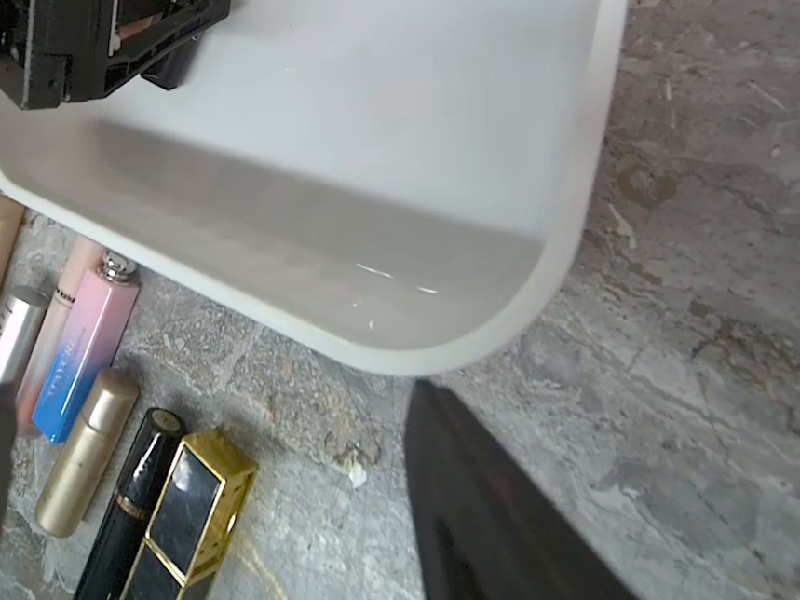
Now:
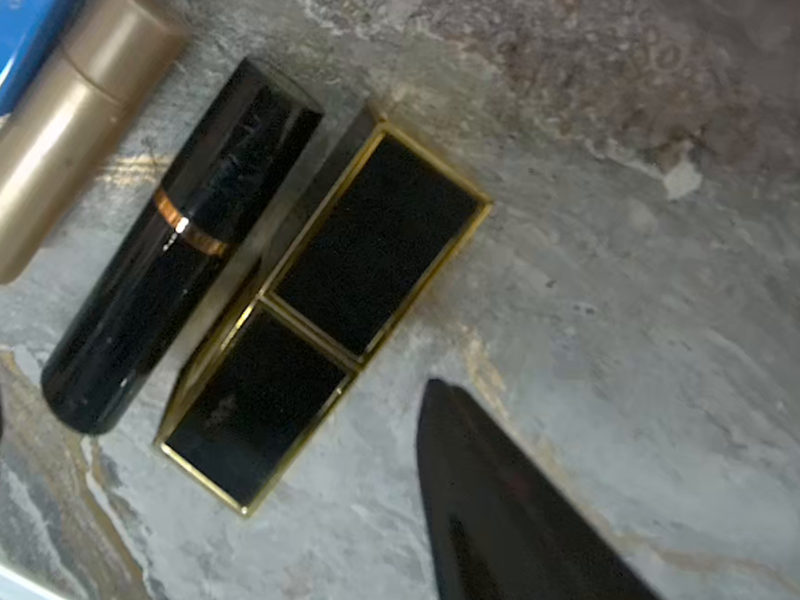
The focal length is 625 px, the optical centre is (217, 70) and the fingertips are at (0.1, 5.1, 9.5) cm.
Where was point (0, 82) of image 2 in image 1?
[59, 426]
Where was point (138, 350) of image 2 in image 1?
[108, 578]
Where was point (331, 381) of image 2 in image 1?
[175, 590]
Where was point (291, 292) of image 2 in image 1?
[156, 537]
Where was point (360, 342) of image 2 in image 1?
[184, 566]
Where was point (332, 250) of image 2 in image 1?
[171, 511]
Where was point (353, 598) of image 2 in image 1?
out of view
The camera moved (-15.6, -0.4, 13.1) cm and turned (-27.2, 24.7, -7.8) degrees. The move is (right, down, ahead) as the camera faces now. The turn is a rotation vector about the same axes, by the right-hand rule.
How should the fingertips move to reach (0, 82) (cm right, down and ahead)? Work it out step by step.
Match in image 1: (59, 426)
Lens distortion: small
With the camera's turn undone = (59, 426) rotated by (27.2, -24.7, 7.8) degrees = (-272, 87)
Shift in x = -272 - 0 = -272 px
Pixels from centre = -272 - 217 = -489 px
Depth = (focal length × move right - pixels from centre × move ahead) / shift = (625 × (-15.6) - (-489) × 13.1) / (-272) = (-9750 - (-6405.9)) / (-272) = -3344.1 / (-272) = 12.3 cm
Right of the camera = (x - centre x) × depth / focal length = (0 - 217) × 12.3 / 625 = -4.3 cm
Down from the camera = (y - centre y) × depth / focal length = (82 - 70) × 12.3 / 625 = 0.2 cm
From the fingertips = (right, down, depth) - fingertips = (-4.3, 0.2, 12.3) - (0.1, 5.1, 9.5) = (-4.4, -4.9, 2.8) cm
Between the fingers? no
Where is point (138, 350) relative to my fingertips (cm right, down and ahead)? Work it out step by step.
Match in image 1: (108, 578)
Lens distortion: small
With the camera's turn undone = (108, 578) rotated by (27.2, -24.7, 7.8) degrees = (-201, 213)
Shift in x = -201 - 138 = -339 px
Pixels from centre = -201 - 217 = -418 px
Depth = (focal length × move right - pixels from centre × move ahead) / shift = (625 × (-15.6) - (-418) × 13.1) / (-339) = (-9750 - (-5475.8)) / (-339) = -4274.2 / (-339) = 12.6 cm
Right of the camera ≈ -1.6 cm
Down from the camera ≈ 5.3 cm
From the fingertips = (right, down, depth) - fingertips = (-1.6, 5.3, 12.6) - (0.1, 5.1, 9.5) = (-1.7, 0.2, 3.1) cm
Between the fingers? no
